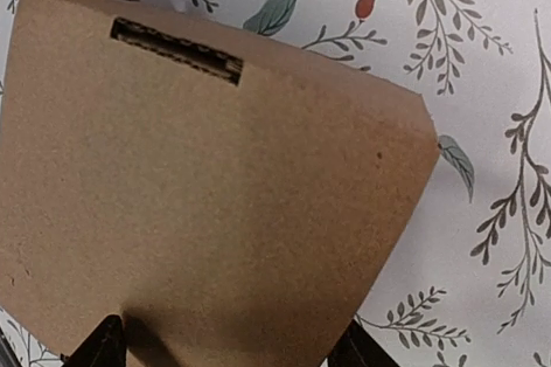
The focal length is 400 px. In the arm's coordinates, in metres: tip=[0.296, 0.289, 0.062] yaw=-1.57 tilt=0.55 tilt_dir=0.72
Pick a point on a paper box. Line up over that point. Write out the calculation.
Paper box: pixel (210, 184)
Spot straight below the gripper: (225, 334)
Offset right in the image ~ 0.004 m
Offset up in the image ~ 0.042 m
Image right, in the arm's axes = (cos(yaw), sin(yaw)) = (cos(-1.57), sin(-1.57)) = (0.001, -1.000)
Image up, in the arm's axes = (-sin(yaw), cos(yaw)) = (1.000, 0.001)
Move = offset right * image right + offset up * image up = 0.004 * (0.001, -1.000) + 0.042 * (1.000, 0.001) = (0.042, -0.004) m
New position = tip + move = (0.296, 0.289) + (0.042, -0.004) = (0.338, 0.285) m
Distance to move = sqrt(0.042**2 + (-0.004)**2) = 0.042 m
Lined up already (within 0.02 m)? 0.042 >= 0.02, so no
